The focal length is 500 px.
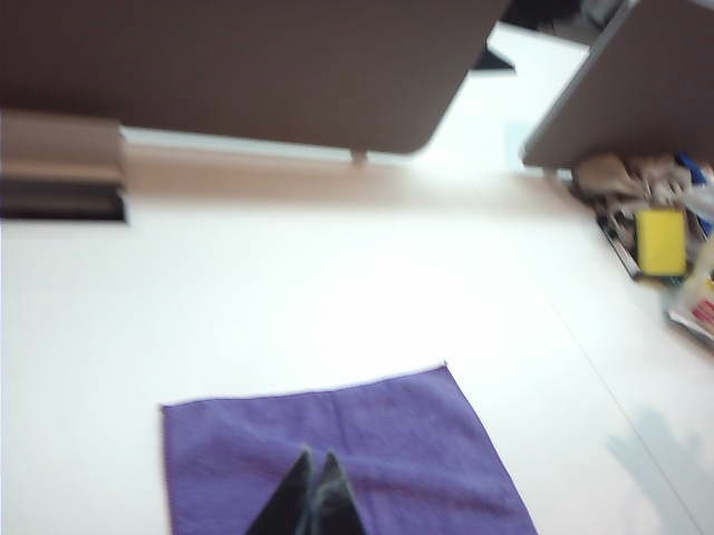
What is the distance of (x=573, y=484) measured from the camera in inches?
19.99

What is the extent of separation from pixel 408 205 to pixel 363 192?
69mm

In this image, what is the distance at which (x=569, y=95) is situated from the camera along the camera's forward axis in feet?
2.583

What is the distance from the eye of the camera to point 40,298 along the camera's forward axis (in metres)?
0.430

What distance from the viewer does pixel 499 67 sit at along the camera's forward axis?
124.4cm

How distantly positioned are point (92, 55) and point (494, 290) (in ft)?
1.722

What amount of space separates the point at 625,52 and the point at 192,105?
0.613 m

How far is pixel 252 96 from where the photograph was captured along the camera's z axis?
589 mm

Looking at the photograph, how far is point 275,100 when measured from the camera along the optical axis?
60.4cm

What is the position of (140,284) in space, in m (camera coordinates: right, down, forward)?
(-0.211, 0.015, 0.474)

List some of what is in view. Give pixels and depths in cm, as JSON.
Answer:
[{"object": "yellow sponge", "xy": [662, 240], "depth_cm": 81.2}, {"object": "cloth", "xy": [379, 436], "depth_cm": 45.9}]

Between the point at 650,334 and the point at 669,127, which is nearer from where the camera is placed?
the point at 650,334

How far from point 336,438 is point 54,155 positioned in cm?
41.5

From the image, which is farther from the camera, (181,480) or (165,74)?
(165,74)

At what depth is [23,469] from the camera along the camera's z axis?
34.3 centimetres

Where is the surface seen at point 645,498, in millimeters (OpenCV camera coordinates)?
(290, 240, 529)

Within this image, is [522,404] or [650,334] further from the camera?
[650,334]

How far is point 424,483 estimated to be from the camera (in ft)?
1.438
